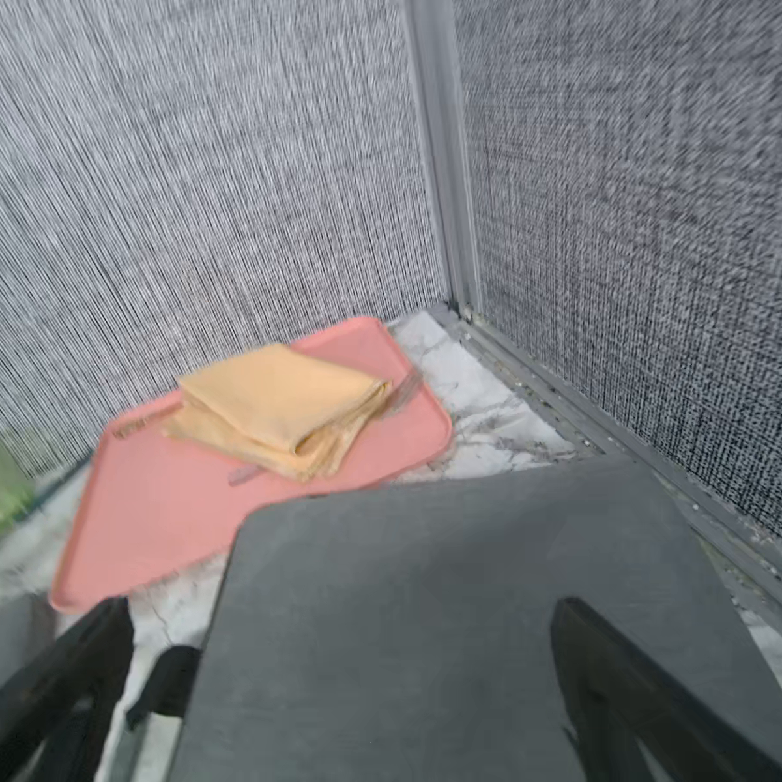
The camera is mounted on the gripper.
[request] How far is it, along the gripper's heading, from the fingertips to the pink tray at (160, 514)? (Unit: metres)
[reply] 0.275 metres.
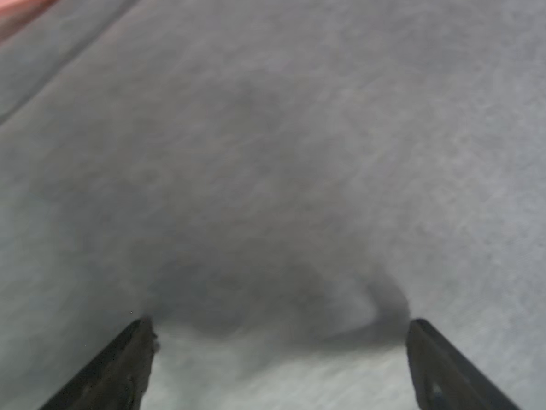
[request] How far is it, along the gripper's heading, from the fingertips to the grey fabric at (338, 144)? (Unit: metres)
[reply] 0.033 metres.
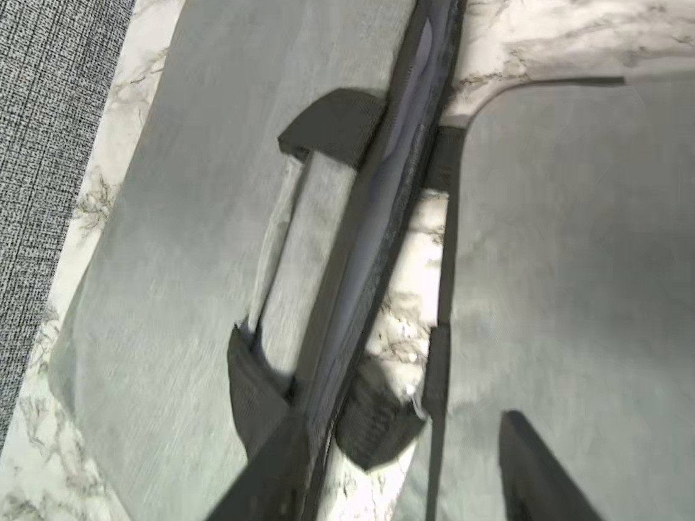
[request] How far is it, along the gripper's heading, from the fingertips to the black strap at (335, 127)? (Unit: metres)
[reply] 0.145 metres.
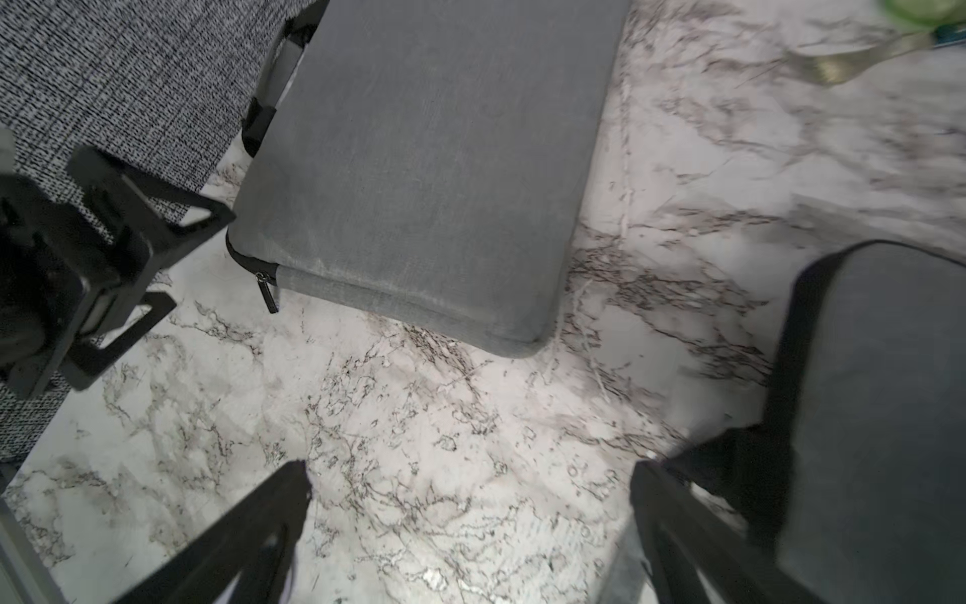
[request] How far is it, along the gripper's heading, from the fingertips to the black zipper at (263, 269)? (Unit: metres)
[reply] 0.199 metres.
